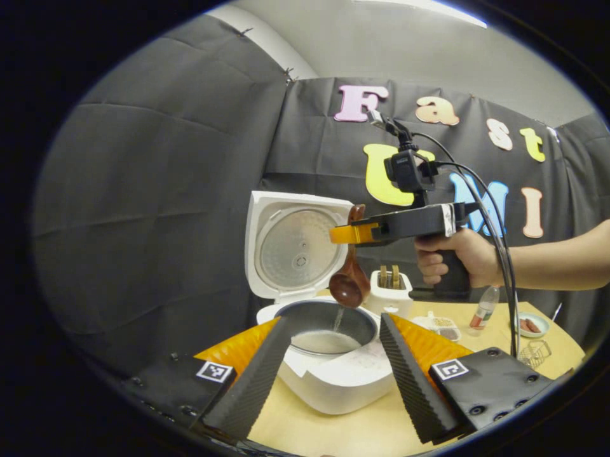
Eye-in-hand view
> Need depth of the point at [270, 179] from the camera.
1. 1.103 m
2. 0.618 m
1.
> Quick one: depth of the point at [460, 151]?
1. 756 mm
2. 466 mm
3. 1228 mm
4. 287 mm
1.
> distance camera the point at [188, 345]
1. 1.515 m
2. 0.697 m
2.
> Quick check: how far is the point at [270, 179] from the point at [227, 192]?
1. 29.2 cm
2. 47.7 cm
1.
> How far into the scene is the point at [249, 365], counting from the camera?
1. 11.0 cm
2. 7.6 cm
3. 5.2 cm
2.
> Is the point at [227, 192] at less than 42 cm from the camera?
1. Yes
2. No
2.
